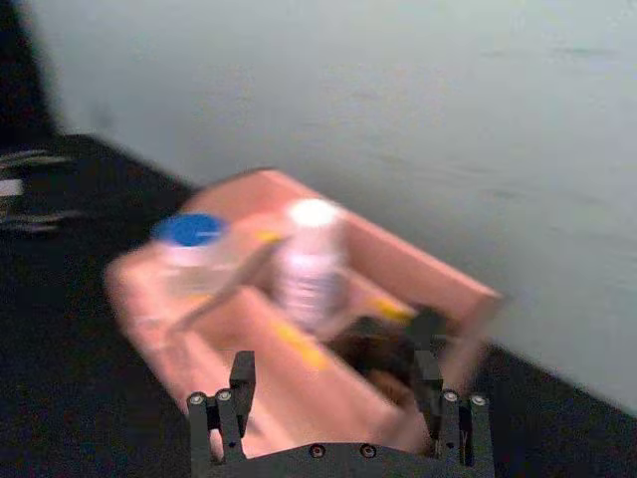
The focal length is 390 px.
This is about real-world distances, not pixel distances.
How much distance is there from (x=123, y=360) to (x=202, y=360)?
0.481 feet

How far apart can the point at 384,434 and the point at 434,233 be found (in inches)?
9.68

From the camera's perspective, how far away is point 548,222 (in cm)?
34.4

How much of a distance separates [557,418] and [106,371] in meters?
0.425

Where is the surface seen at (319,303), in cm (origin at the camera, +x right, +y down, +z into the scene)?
(0.3, 4.7, 28.9)

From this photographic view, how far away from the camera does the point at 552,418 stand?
35.7 cm

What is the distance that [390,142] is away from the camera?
40.8cm

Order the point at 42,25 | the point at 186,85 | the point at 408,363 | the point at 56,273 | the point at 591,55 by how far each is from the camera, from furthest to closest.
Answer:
the point at 42,25 → the point at 186,85 → the point at 56,273 → the point at 591,55 → the point at 408,363

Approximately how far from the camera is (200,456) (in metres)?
0.111

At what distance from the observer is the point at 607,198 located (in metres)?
0.308

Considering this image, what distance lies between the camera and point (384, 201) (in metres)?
0.445

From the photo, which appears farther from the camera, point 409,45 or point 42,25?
point 42,25

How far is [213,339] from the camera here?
331mm

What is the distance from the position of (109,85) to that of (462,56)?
2.143 feet

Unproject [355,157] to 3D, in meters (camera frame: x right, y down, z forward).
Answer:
(0.045, -0.092, 0.444)

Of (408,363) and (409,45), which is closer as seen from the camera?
(408,363)

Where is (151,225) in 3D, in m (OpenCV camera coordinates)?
(-0.243, -0.020, 0.579)

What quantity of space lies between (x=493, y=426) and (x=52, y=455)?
0.368 m

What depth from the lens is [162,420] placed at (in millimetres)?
337

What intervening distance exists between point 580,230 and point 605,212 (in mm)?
24

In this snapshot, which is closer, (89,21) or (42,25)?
(89,21)

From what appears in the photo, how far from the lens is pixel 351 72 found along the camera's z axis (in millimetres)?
399

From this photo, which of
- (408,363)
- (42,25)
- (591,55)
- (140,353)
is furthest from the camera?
(42,25)
